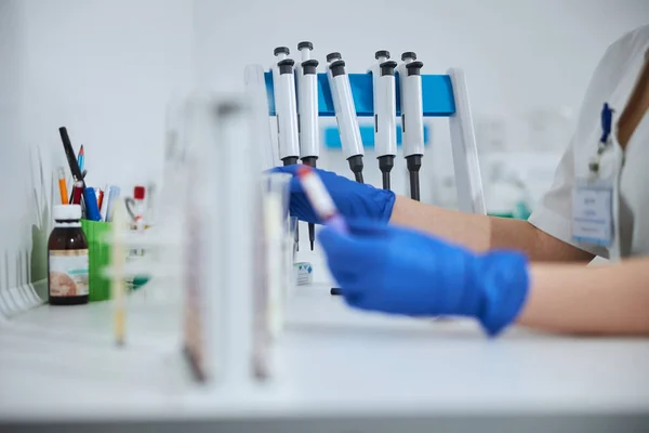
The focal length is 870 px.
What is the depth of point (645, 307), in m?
0.752
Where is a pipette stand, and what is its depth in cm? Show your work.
Position in the image: (434, 106)
Edges: (252, 65), (475, 145)
Size in the image = √((475 − 252)² + (145 − 65)²) = 237 px
Actual size ≈ 32.1 cm
Distance from the camera = focal length × actual size / size in the image = 870 × 32.1 / 237 = 117.8 cm
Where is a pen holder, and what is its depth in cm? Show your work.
Position in the image: (97, 259)
Edges: (95, 221), (100, 300)
Size in the image = √((100 − 95)² + (300 − 221)²) = 79 px
Actual size ≈ 8.5 cm
Distance from the camera = focal length × actual size / size in the image = 870 × 8.5 / 79 = 93.6 cm
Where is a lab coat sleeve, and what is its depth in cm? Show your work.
Position in the image: (564, 174)
Edges: (553, 235), (626, 34)
Size in the image = √((626 − 553)² + (235 − 34)²) = 214 px
Actual size ≈ 26.5 cm
Distance from the camera = focal length × actual size / size in the image = 870 × 26.5 / 214 = 107.7 cm
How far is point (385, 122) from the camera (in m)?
1.097
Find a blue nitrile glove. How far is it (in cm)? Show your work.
Position in the image: (425, 276)
Edges: (326, 252), (525, 296)
Size in the image = √((525 − 326)² + (296 − 252)²) = 204 px
Actual size ≈ 16.4 cm
Distance from the camera = focal length × actual size / size in the image = 870 × 16.4 / 204 = 69.9 cm
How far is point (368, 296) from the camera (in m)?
0.696
